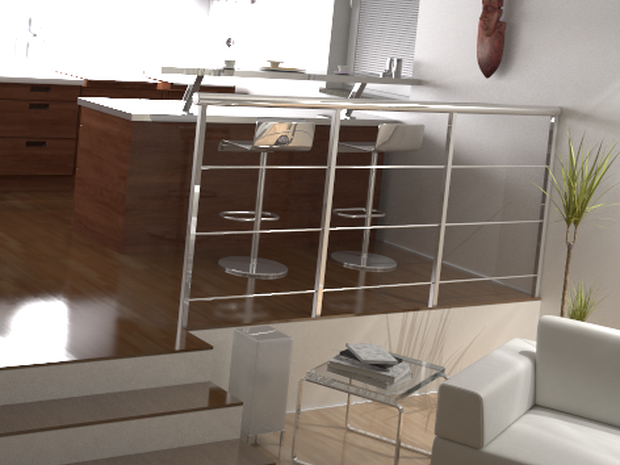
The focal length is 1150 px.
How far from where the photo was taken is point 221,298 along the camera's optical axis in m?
5.32

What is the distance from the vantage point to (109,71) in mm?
8398

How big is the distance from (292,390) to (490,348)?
130 cm

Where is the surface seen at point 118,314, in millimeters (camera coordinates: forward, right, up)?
(5275, -868, -372)

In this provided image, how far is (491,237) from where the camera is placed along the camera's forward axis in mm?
6861

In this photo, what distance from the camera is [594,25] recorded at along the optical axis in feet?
20.3

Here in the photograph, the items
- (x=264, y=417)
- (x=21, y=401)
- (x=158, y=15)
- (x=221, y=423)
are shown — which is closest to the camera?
(x=21, y=401)

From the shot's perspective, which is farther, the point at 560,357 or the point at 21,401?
the point at 560,357

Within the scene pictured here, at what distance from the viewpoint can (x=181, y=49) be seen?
902 centimetres

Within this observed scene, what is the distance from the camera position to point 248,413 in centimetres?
514

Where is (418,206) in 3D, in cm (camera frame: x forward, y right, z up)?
(732, 66, 17)

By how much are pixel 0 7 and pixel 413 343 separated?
397 cm

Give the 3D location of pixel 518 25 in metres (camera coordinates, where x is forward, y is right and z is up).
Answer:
(6.60, 1.18, 1.17)

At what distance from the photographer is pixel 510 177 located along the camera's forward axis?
22.0 ft

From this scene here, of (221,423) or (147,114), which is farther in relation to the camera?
(147,114)

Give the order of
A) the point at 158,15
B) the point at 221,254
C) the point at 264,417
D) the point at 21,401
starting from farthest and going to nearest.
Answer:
the point at 158,15
the point at 221,254
the point at 264,417
the point at 21,401

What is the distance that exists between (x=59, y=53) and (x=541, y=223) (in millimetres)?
3827

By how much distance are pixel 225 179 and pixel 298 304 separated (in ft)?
3.85

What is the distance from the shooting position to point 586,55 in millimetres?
6251

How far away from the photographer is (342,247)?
7.26 m

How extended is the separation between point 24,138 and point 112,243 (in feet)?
5.33

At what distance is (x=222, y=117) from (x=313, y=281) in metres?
1.08

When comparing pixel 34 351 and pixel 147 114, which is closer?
pixel 34 351
